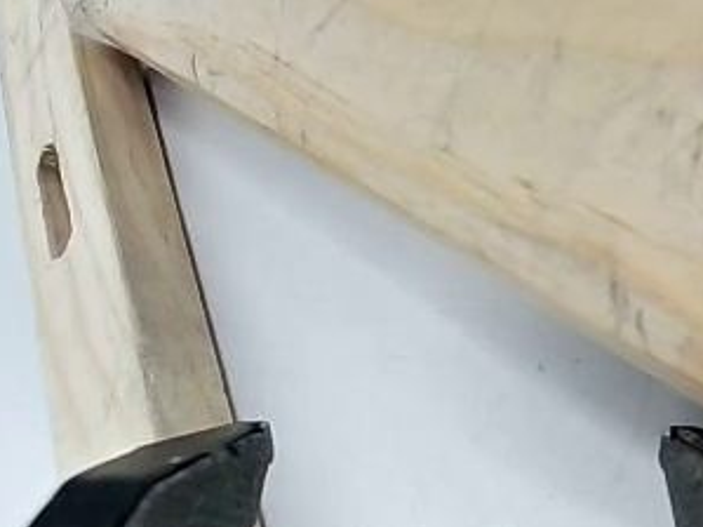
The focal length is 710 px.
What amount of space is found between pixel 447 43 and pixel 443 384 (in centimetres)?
5.5

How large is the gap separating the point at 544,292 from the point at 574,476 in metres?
0.04

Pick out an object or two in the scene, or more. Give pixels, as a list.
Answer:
- flat leg (95,257)

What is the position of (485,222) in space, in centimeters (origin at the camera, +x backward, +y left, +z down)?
(-8.8, -1.6, -0.5)

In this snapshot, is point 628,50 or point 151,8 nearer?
point 628,50

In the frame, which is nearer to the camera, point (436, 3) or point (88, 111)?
point (436, 3)

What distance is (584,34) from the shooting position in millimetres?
85

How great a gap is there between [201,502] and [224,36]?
8.1 centimetres

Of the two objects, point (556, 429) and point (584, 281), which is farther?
point (556, 429)

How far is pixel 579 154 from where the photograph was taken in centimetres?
8.1

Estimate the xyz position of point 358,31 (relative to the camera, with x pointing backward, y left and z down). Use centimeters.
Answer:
(-11.1, -0.2, -3.2)

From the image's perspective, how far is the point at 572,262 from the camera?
7.9 centimetres

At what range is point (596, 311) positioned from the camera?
75 mm

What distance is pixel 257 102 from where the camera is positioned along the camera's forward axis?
0.12 metres

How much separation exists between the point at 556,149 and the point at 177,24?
0.08m

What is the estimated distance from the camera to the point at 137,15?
150mm

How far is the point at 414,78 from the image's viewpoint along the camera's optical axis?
0.10 m

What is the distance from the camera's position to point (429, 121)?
0.10 metres
